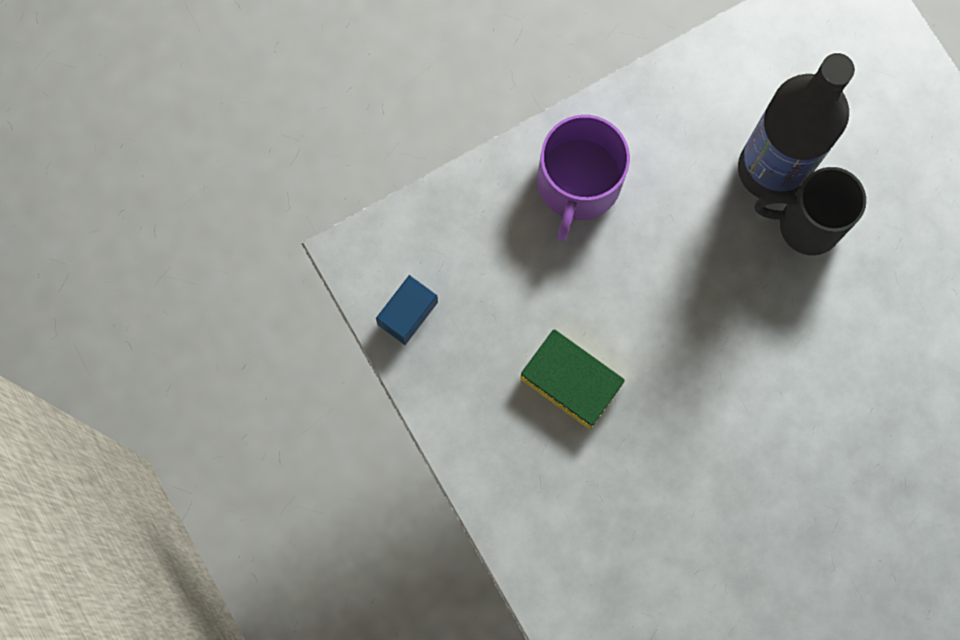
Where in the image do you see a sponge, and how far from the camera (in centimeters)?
(571, 378), 162.2 centimeters

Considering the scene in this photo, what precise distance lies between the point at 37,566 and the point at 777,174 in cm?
81.5

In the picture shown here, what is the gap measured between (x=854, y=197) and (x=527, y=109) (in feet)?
2.966

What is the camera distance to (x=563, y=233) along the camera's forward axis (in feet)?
5.333

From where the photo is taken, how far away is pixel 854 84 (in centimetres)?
172.3

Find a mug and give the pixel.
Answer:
[824, 205]

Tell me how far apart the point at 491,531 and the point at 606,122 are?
1.436 feet

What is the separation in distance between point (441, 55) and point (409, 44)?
5.3 centimetres

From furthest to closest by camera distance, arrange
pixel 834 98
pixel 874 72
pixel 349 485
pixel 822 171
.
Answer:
pixel 349 485
pixel 874 72
pixel 822 171
pixel 834 98

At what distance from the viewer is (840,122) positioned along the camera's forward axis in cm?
149.9

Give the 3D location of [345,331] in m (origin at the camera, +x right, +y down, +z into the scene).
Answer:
(-0.202, 0.017, 2.374)

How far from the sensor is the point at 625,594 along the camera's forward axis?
1.611 meters

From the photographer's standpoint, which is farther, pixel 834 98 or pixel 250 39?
pixel 250 39

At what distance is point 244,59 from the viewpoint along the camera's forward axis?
8.061 ft

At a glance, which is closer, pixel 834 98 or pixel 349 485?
pixel 834 98

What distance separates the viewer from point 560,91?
245.3cm

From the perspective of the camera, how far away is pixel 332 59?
8.067ft

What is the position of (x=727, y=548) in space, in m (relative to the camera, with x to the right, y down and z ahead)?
(0.254, 0.235, 1.621)

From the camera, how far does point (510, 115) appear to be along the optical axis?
2.444m
